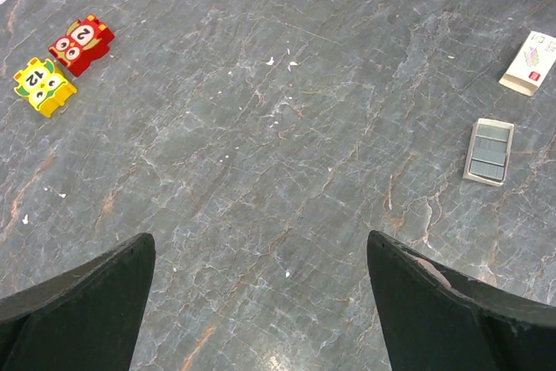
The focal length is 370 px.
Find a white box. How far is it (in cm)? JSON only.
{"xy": [528, 70], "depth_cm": 33.0}
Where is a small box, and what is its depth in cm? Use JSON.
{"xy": [490, 143], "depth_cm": 32.2}
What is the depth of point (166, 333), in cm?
33.0
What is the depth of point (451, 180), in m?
0.328
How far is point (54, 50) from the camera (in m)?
0.439
